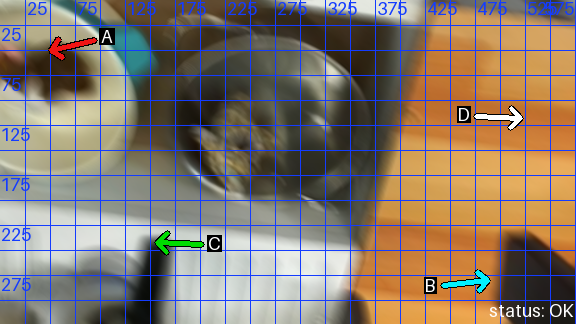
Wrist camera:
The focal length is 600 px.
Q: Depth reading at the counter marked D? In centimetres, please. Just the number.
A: 33.9
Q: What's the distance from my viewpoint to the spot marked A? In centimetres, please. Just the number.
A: 38.6
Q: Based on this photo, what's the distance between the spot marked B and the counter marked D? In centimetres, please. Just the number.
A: 11.4
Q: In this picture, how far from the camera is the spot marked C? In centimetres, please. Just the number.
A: 14.6
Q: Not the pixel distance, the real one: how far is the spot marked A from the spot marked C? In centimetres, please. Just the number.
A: 28.5
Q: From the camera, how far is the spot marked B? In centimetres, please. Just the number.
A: 39.3
